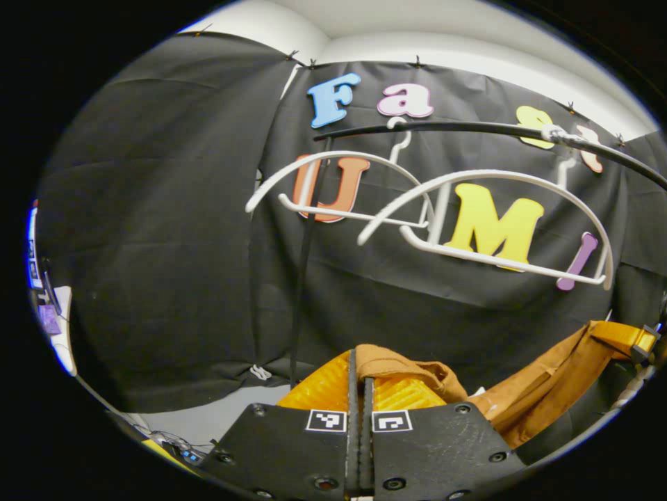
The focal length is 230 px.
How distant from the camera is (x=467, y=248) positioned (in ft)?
2.090

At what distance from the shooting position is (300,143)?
84.8cm

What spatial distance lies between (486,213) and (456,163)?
0.728ft

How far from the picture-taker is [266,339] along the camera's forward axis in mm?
993

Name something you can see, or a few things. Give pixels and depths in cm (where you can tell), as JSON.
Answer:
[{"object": "black rail", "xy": [475, 128], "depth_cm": 19.5}, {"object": "brown garment", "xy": [538, 383]}]

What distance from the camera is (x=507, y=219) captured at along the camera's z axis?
1.846 ft

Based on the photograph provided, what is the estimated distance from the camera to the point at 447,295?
62.5 cm

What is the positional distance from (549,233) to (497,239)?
222 millimetres

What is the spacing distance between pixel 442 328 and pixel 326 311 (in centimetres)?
42.8

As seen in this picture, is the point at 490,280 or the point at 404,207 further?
the point at 404,207

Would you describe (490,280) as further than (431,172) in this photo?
No

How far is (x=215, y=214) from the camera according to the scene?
741mm

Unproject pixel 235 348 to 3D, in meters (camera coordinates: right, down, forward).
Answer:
(-0.489, 0.518, 0.897)

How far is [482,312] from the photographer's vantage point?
22.74 inches

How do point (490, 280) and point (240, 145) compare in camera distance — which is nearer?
point (490, 280)

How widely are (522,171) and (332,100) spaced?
0.833 meters

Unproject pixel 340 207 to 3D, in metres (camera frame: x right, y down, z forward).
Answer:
(0.024, -0.179, 0.793)

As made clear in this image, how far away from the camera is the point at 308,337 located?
2.832ft
